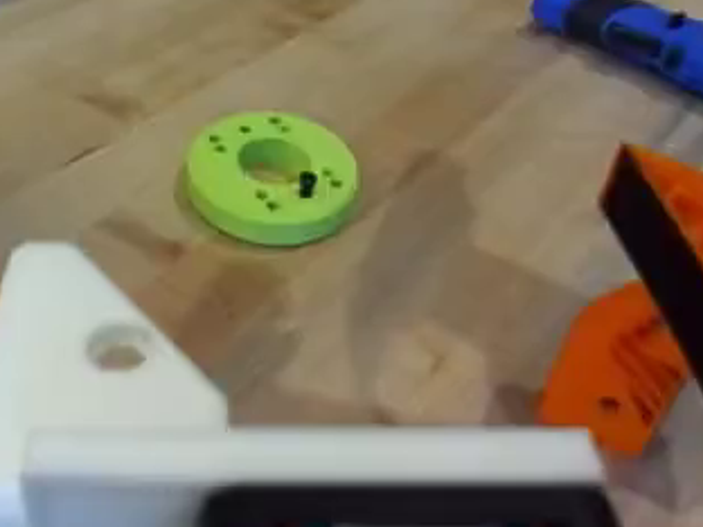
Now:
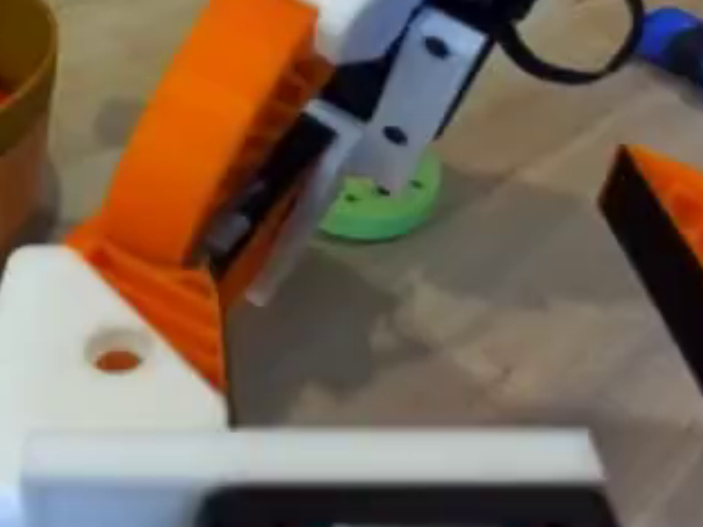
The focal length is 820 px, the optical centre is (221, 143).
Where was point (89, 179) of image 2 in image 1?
[9, 219]
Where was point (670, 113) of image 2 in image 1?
[576, 82]
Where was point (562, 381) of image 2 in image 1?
[495, 360]
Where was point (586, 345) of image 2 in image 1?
[515, 321]
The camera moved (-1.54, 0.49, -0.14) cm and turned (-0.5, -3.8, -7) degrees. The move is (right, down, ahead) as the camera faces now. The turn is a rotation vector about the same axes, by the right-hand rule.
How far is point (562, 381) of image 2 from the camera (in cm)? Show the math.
Same point in image 1: (495, 360)
Lens distortion: small
Corrected for the turn = (495, 360) rotated by (0.5, 3.8, 7) degrees = (527, 393)
Parallax in x = 527 − 562 = -35 px
Pixels from centre = 527 − 221 = 306 px
Depth = (focal length × move right − pixels from centre × move ahead) ÷ parallax = (820 × (-1.54) − 306 × (-0.14)) ÷ (-35) = (-1262.8 − (-42.84)) ÷ (-35) = -1219.96 ÷ (-35) = 34.9 cm
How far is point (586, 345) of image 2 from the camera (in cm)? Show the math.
Same point in image 1: (515, 321)
Lens distortion: small
Corrected for the turn = (515, 321) rotated by (0.5, 3.8, 7) degrees = (553, 357)
Parallax in x = 553 − 586 = -33 px
Pixels from centre = 553 − 221 = 332 px
Depth = (focal length × move right − pixels from centre × move ahead) ÷ parallax = (820 × (-1.54) − 332 × (-0.14)) ÷ (-33) = (-1262.8 − (-46.48)) ÷ (-33) = -1216.32 ÷ (-33) = 36.9 cm
